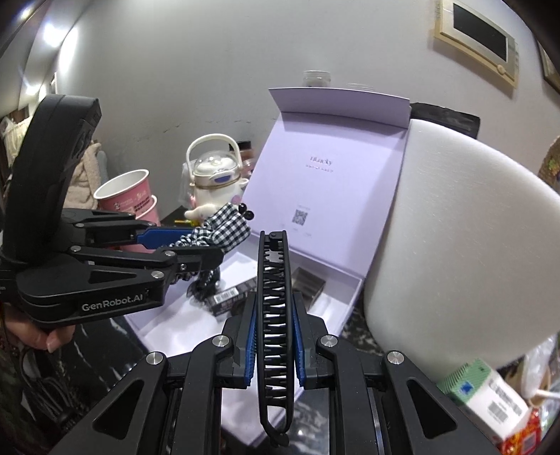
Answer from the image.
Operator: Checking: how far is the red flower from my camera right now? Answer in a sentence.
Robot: I can't answer that: there isn't a red flower in the photo.
Operator: How far back from the lens is the long black toothed hair clip? Answer in a sentence.
Robot: The depth is 9.9 cm.
Operator: In three-dimensional space, how far apart are point (249, 201) and point (189, 224)? Answer in a sentence.
Robot: I get 18.5 cm.
